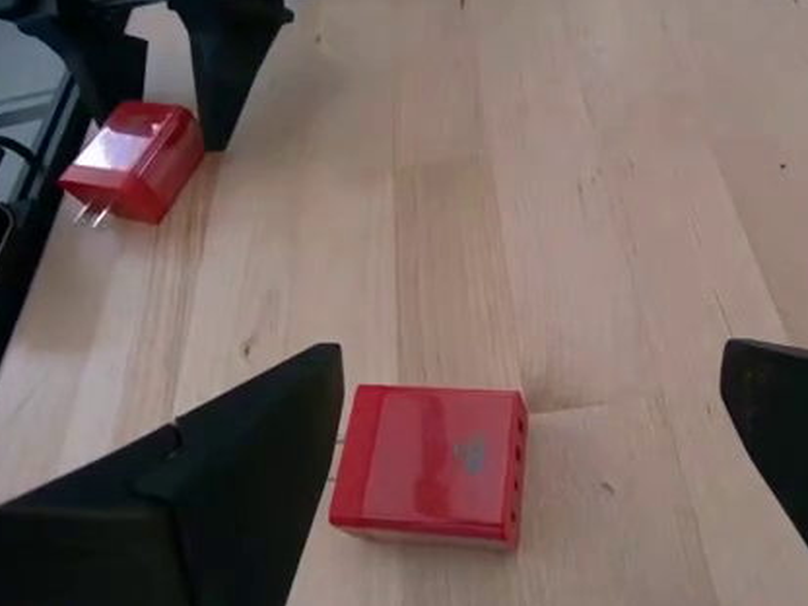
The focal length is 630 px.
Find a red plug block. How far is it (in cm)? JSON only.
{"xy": [127, 175], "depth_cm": 29.5}
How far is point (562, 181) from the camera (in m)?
0.277
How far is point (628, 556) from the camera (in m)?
0.192
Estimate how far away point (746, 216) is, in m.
0.250
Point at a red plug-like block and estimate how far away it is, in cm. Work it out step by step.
Pixel: (434, 453)
Edges: (423, 541), (436, 388)
Apparent size = √((436 − 423)² + (541 − 388)²) = 154 px
True size ≈ 4.6 cm
Distance from the camera = focal length × true size / apparent size = 630 × 4.6 / 154 = 18.8 cm
